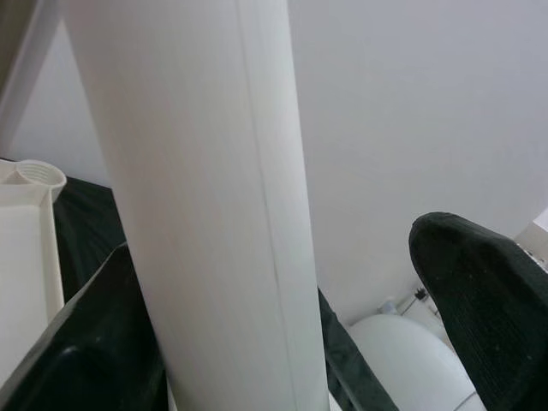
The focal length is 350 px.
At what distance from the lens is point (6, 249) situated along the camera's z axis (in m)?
0.345

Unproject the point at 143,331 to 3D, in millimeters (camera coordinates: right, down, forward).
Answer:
(-23, 22, 60)

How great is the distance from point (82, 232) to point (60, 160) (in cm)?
10.0

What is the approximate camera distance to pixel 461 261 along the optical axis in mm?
75

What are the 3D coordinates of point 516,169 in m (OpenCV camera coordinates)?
(0.580, -0.092, 0.830)

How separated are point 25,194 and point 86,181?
0.082 metres

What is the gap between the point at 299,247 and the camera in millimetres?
61

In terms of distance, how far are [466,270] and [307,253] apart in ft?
0.120

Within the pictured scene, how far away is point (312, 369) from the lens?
2.60 inches

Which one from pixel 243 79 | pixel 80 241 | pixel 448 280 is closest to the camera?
pixel 243 79

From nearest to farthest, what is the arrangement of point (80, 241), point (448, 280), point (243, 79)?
point (243, 79)
point (448, 280)
point (80, 241)

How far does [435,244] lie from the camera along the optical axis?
0.287 feet

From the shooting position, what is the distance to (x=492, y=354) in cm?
6.5

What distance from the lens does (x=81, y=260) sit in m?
0.409

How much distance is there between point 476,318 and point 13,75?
0.531m

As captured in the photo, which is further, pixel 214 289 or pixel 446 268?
pixel 446 268

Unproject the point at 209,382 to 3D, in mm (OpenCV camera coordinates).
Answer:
(-12, 31, 61)

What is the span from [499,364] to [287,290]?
1.64 inches

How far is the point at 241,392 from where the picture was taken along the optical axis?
0.061 meters

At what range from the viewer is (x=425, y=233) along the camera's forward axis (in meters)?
0.093

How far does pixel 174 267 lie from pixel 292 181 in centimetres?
2.4

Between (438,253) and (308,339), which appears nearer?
(308,339)

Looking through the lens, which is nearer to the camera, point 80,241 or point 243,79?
point 243,79
